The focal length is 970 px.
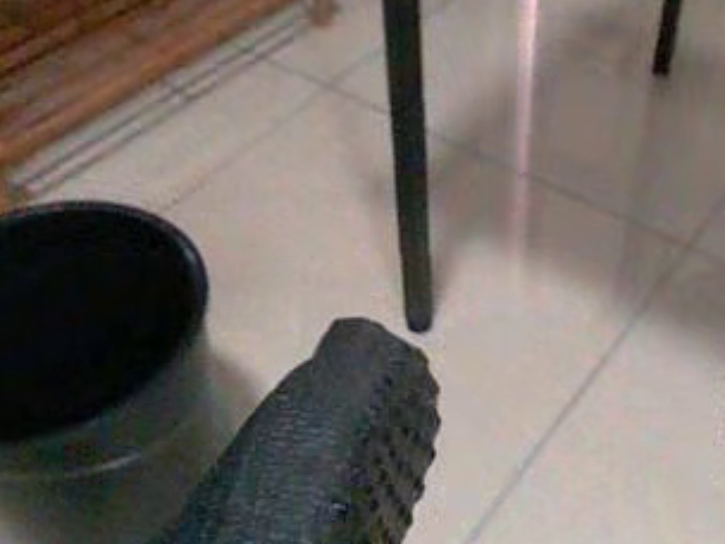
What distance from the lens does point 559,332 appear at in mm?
992

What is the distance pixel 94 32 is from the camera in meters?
1.34

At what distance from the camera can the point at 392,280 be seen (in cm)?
105.6

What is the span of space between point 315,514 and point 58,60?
4.367ft

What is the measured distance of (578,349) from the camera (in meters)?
0.97

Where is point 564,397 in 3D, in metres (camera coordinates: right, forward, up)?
(0.198, 0.938, -0.124)

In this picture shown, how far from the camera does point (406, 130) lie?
841 millimetres

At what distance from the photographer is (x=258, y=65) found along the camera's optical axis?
1.35 metres

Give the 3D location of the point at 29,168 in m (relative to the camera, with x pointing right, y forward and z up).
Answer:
(-0.395, 1.243, 0.125)

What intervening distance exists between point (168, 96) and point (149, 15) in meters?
0.13

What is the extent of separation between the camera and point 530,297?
1.03 meters

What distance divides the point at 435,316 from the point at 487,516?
9.36 inches

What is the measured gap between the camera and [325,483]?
0.07m

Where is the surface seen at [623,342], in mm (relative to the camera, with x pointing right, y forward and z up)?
(269, 974, -73)

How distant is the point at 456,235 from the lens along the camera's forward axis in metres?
1.10
